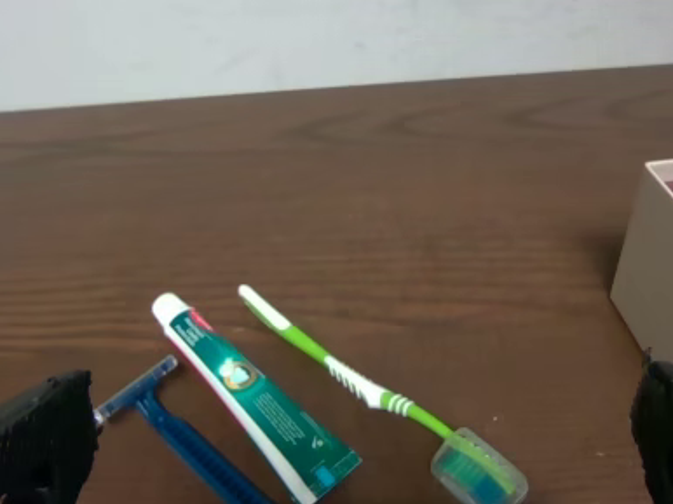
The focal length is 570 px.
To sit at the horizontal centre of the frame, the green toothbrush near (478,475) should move left.
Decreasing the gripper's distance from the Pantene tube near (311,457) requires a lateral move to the left.
